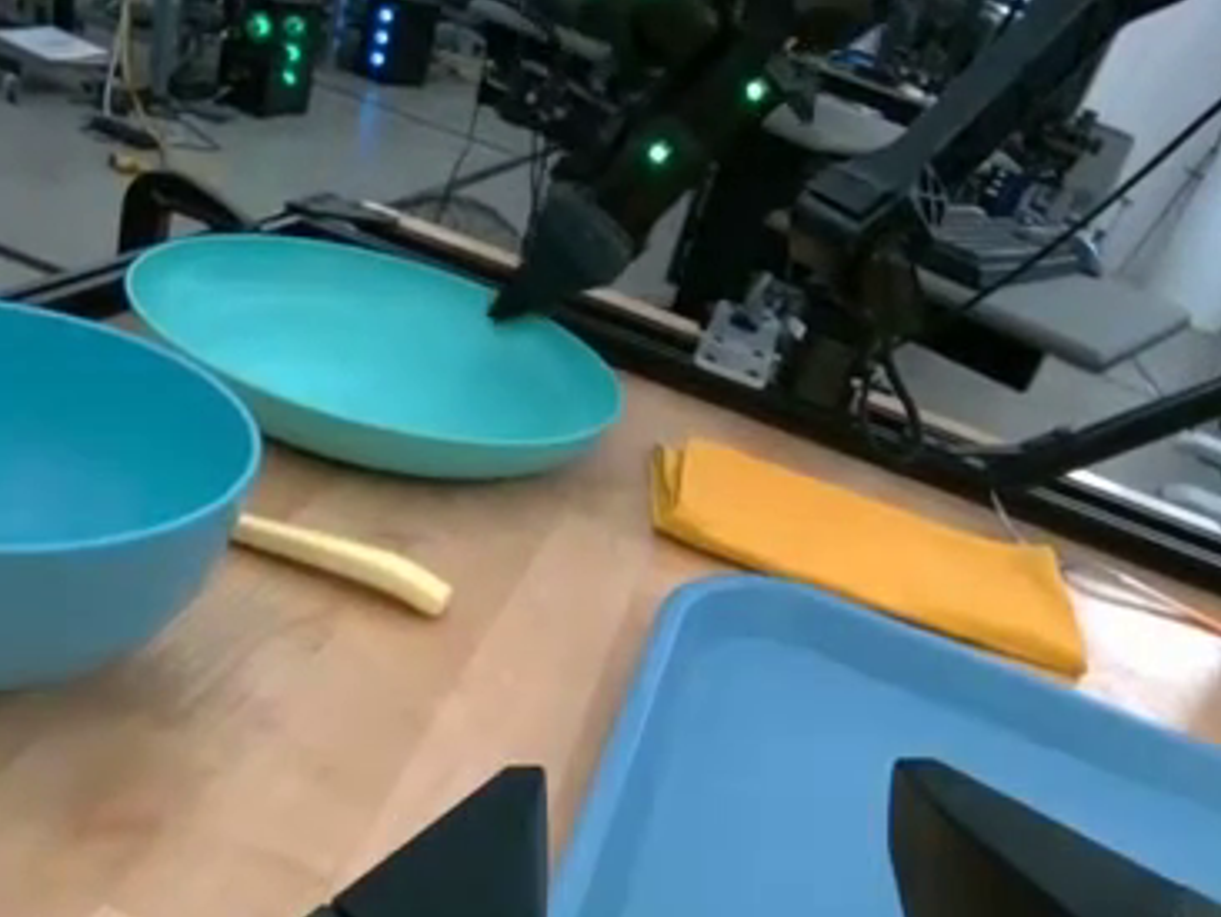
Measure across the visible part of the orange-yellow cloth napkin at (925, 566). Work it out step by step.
Actual span ≈ 23.5 cm
Endpoints: (655, 474), (1075, 618)
Apparent span = √((1075 - 655)² + (618 - 474)²) = 444 px
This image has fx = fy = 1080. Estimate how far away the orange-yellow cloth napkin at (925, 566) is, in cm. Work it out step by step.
Depth = focal length · actual span / apparent span = 1080 · 23.5 / 444 = 57.2 cm
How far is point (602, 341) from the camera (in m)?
0.72
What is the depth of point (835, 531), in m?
0.57
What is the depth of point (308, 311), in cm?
58.1
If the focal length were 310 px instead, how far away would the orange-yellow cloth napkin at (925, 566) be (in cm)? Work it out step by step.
Depth = focal length · actual span / apparent span = 310 · 23.5 / 444 = 16.4 cm
